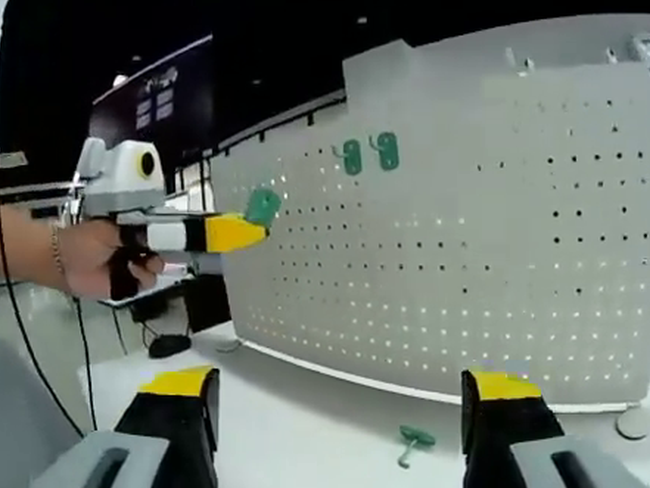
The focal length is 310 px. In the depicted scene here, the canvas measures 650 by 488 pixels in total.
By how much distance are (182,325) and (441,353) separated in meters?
0.720

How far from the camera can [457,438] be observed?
0.889ft

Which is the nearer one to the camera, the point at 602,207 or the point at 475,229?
the point at 602,207

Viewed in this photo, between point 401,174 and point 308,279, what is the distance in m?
0.213

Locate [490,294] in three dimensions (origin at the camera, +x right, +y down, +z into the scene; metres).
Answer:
(0.177, 0.056, 0.299)

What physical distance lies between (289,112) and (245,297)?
13.152 feet

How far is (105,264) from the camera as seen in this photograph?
0.240 metres

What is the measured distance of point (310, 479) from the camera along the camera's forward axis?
0.246 meters

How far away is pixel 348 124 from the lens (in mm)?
377

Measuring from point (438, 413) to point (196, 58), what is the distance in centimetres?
94.6

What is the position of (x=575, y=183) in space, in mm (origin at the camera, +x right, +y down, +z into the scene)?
(240, -54, 224)

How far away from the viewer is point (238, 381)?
0.467m

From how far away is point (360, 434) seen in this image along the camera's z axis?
31.5 cm

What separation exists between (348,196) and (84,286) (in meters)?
0.325

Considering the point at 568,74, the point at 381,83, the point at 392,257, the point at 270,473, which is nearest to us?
the point at 568,74

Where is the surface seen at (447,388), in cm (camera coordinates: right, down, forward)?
(15.3, 18.6, 34.5)

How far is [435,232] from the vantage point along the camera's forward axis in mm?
330

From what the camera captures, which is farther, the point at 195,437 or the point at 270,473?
the point at 270,473

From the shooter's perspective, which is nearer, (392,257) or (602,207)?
(602,207)

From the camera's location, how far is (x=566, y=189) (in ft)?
0.757

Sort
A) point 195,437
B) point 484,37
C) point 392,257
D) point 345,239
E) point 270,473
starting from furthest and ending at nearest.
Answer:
point 484,37 > point 345,239 > point 392,257 > point 270,473 > point 195,437

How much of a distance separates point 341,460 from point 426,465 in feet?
0.293

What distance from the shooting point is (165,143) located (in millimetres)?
751
